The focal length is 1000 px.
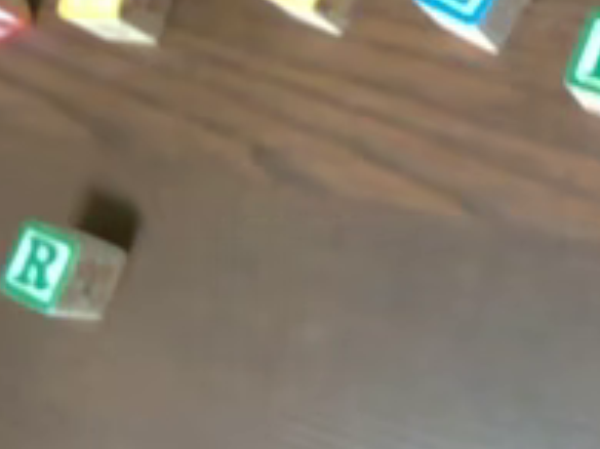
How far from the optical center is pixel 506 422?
0.355 meters

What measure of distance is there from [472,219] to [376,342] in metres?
0.059

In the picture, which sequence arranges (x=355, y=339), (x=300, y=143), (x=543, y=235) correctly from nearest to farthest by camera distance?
(x=543, y=235) < (x=355, y=339) < (x=300, y=143)

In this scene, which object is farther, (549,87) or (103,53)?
(103,53)

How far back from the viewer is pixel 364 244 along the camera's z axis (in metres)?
0.394

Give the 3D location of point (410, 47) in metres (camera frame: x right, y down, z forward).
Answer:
(0.044, -0.071, 0.398)

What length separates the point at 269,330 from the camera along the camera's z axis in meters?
0.407

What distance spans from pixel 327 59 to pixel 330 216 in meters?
0.065

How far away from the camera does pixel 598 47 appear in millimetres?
329

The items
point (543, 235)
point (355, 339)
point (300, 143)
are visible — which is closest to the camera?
point (543, 235)

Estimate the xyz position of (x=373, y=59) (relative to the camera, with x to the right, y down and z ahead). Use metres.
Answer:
(0.030, -0.066, 0.405)

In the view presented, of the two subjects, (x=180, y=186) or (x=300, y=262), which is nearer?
(x=300, y=262)

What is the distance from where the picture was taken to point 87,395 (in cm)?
44.3

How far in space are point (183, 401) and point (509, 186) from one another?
15.6 cm

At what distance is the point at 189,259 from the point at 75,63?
11.2 cm

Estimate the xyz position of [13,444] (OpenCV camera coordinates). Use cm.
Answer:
(-11.3, 9.0, 45.6)

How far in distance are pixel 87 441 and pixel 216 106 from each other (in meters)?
0.145

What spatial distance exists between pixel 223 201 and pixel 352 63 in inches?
3.05

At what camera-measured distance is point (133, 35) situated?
452 mm

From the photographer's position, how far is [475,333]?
0.366 m

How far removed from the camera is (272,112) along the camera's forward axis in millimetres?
424

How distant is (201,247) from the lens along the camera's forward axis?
0.429 meters
